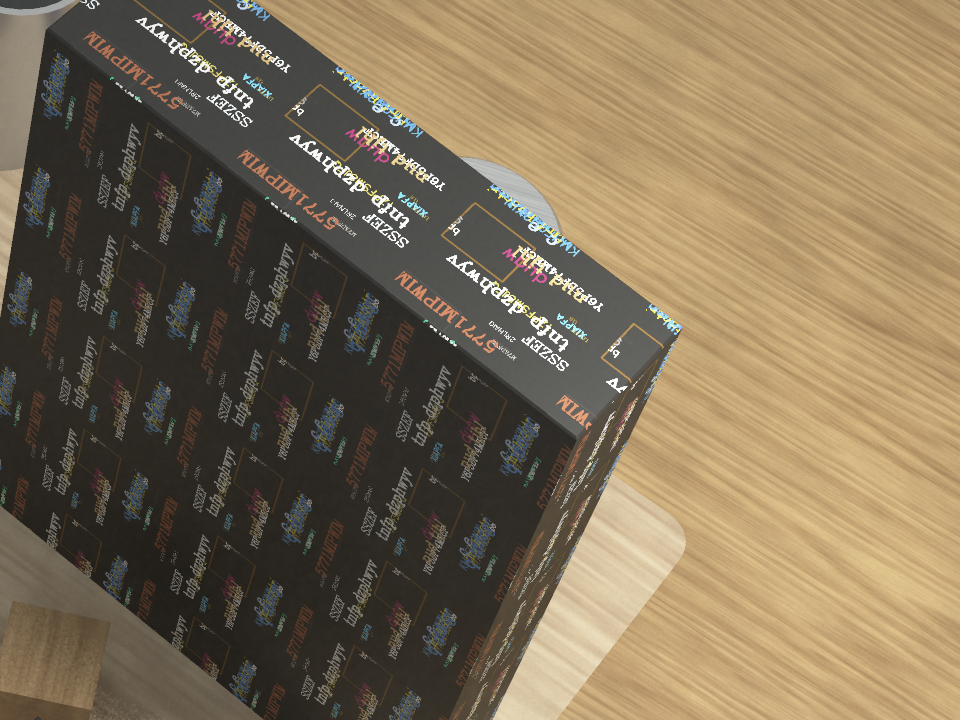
The scene depth at the point at 141,431 is 118 centimetres.
The picture puts the point at 519,386 at a depth of 101 centimetres.
The point at 424,17 lies at roughly 147 centimetres from the camera.
Behind the point at 86,20, at a greater camera distance, sits the point at 775,645, by 28 centimetres.
The camera is separated from the point at 244,545 by 119 centimetres.
The 3D distance between the point at 86,20 and the point at 244,545 comes to 22 centimetres.
The point at 51,446 sits 123 centimetres from the camera.
